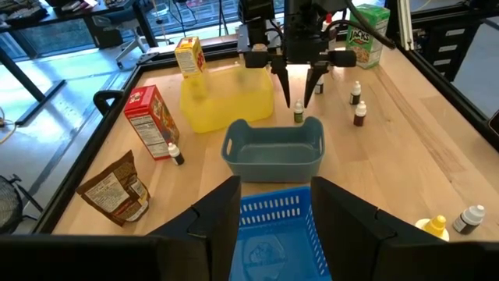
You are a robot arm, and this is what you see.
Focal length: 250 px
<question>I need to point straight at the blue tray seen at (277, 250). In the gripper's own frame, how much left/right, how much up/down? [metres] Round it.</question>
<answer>The sideways and vertical offset from the gripper's axis to the blue tray seen at (277, 250) is 0.02 metres to the right and 0.19 metres down.</answer>
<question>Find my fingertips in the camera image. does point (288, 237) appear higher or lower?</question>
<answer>In the camera image, point (288, 237) appears lower than the fingertips.</answer>
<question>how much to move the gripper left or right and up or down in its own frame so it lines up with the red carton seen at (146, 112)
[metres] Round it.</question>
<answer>It's 0.18 metres to the left and 0.04 metres down.</answer>
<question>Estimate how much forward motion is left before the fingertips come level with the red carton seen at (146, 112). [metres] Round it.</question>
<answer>Still 0.30 metres.</answer>
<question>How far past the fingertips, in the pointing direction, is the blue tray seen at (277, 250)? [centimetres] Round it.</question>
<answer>Roughly 16 centimetres.</answer>
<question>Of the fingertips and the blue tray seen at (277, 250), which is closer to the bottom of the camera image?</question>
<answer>The blue tray seen at (277, 250) is nearer the bottom of the camera image than the fingertips.</answer>
